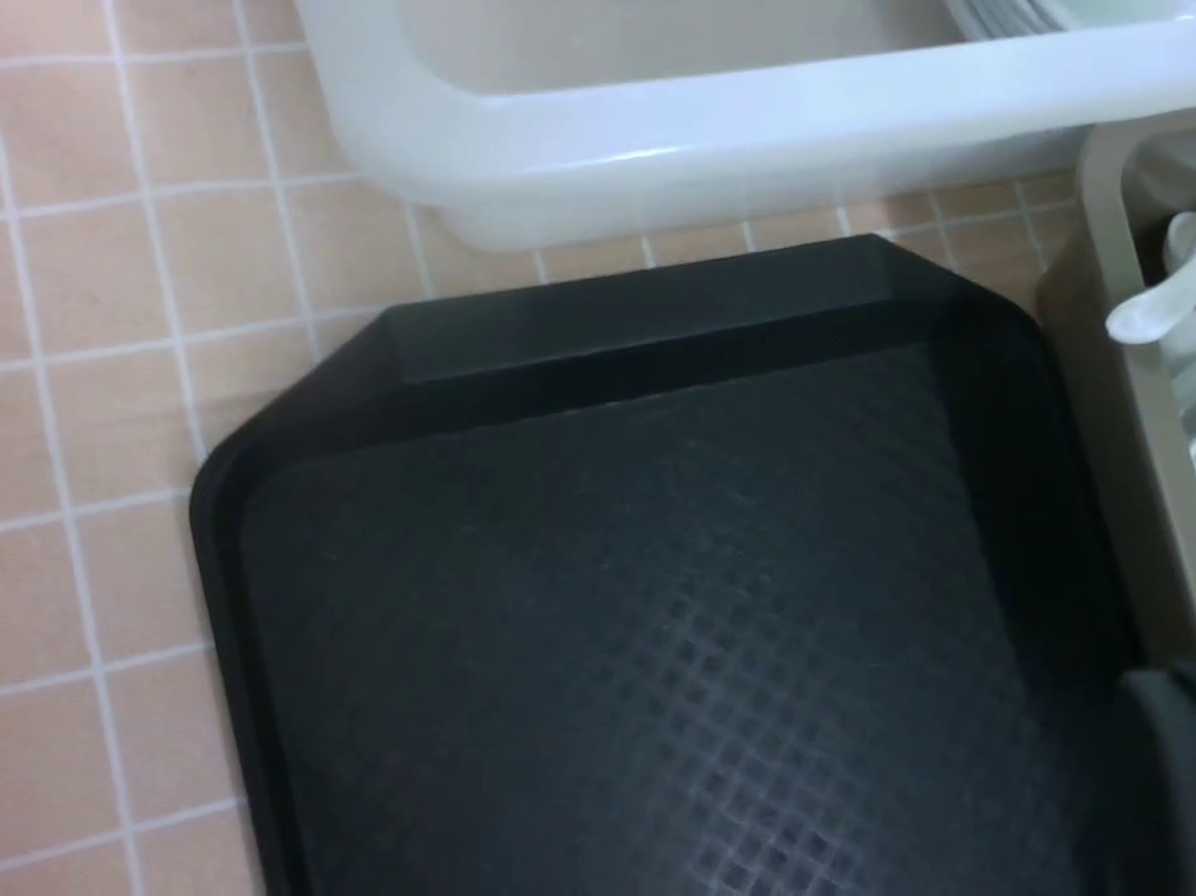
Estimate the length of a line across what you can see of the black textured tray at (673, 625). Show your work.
Real size ≈ 30.8 cm
Edge pixels: (204, 583), (1110, 562)
Size in the image = √((1110 − 204)² + (583 − 562)²) = 906 px
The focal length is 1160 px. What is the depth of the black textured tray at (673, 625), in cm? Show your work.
Depth = focal length × real size / size in the image = 1160 × 30.8 / 906 = 39.4 cm
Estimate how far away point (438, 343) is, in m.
0.356
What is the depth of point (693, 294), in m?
0.382
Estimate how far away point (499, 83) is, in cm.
41.0
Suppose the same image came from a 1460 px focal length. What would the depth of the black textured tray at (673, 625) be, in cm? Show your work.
Depth = focal length × real size / size in the image = 1460 × 30.8 / 906 = 49.6 cm
